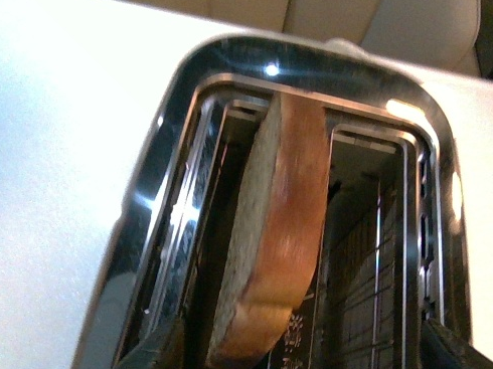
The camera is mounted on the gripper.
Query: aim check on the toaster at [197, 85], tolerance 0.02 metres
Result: No.
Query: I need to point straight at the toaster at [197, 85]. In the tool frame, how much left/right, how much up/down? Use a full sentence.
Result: To center the toaster at [197, 85] on the tool axis, the gripper moves 4.3 centimetres left and 3.8 centimetres up.
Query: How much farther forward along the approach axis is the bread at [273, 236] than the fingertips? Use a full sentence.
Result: The along-axis distance from the fingertips to the bread at [273, 236] works out to 3.4 centimetres.
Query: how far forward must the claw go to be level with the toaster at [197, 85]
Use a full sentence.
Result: Depth-wise, along the approach, the toaster at [197, 85] lies in front of the fingers by 13.1 centimetres.
